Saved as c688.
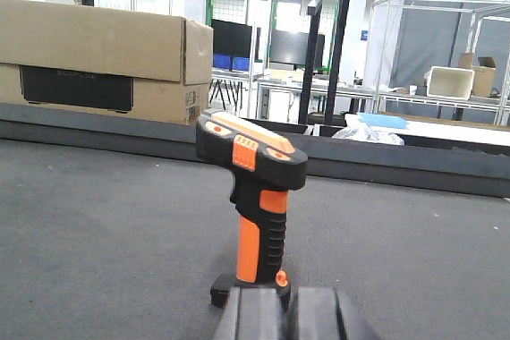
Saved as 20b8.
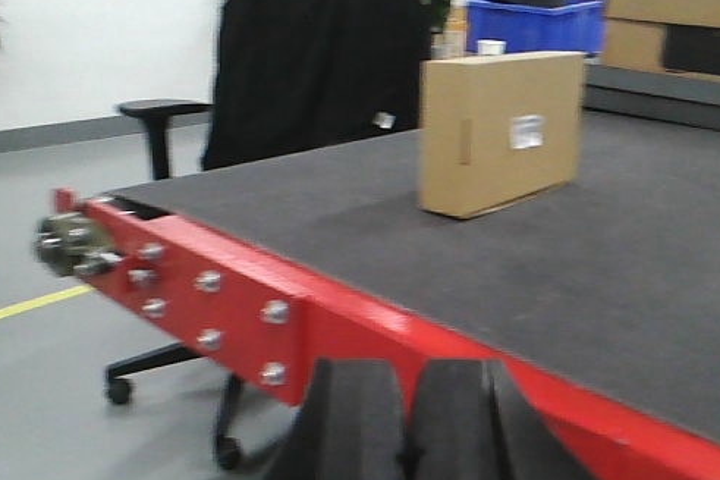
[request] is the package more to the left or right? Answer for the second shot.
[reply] right
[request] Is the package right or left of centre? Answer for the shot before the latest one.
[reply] left
